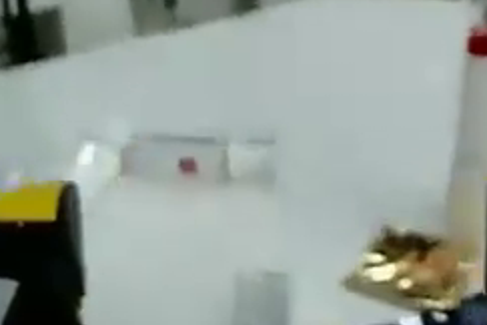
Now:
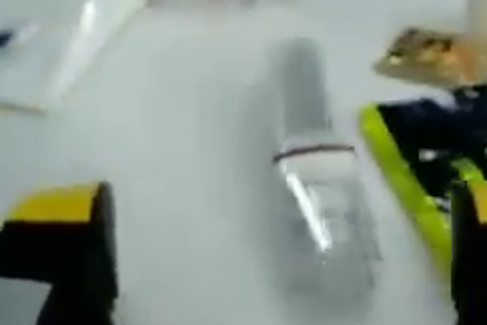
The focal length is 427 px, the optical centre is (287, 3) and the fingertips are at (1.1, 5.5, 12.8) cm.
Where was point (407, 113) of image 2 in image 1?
out of view
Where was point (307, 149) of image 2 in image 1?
out of view
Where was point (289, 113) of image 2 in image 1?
out of view
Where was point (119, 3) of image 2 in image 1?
[92, 169]
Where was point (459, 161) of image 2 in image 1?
out of view
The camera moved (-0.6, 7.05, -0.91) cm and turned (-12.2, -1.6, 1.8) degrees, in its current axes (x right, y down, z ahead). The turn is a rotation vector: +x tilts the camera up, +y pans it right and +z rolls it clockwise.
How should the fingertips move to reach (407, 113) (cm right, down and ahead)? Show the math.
Match in image 1: out of view, so can't triangulate
Depth by eye ≈ 18.6 cm
Right of the camera ≈ 5.5 cm
Down from the camera ≈ 5.1 cm
Offset = (right, down, depth) - fingertips = (5.5, 5.1, 18.6) - (1.1, 5.5, 12.8) = (4.4, -0.4, 5.8) cm
Would the fingertips close on that exact spot? no
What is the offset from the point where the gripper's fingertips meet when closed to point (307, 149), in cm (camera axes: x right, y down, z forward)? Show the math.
Match in image 1: out of view, so can't triangulate
Depth by eye ≈ 13.4 cm
Right of the camera ≈ 0.7 cm
Down from the camera ≈ 4.8 cm
Offset = (right, down, depth) - fingertips = (0.7, 4.8, 13.4) - (1.1, 5.5, 12.8) = (-0.4, -0.7, 0.6) cm
Would the fingertips close on that exact spot? maybe
